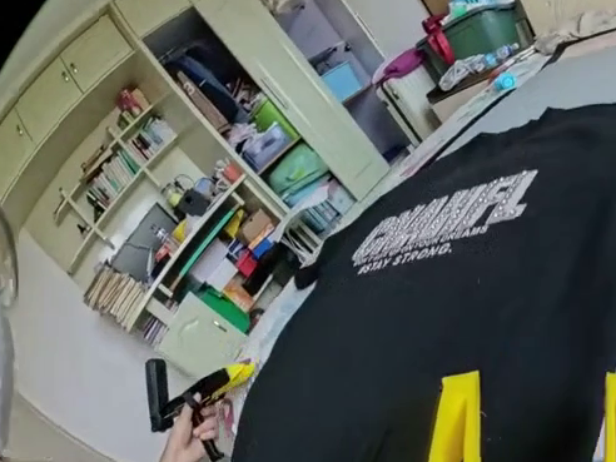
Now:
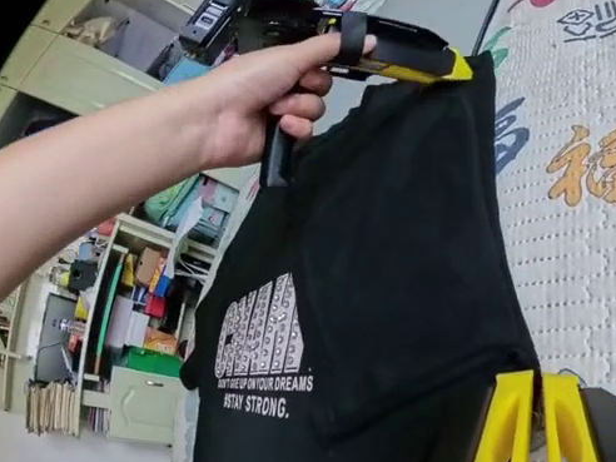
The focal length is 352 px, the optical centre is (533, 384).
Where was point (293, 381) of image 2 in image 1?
[463, 233]
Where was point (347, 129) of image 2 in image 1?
[528, 127]
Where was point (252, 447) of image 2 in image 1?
[388, 285]
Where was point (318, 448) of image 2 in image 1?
[480, 259]
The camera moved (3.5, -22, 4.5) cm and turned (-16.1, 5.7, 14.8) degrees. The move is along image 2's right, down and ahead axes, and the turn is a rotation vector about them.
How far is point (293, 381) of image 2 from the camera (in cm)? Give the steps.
In image 1: (463, 233)
Lens distortion: too large to triangulate
Estimated depth ≈ 24.4 cm
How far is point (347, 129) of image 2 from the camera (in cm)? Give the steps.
In image 1: (528, 127)
Lens distortion: too large to triangulate
Estimated depth ≈ 28.8 cm
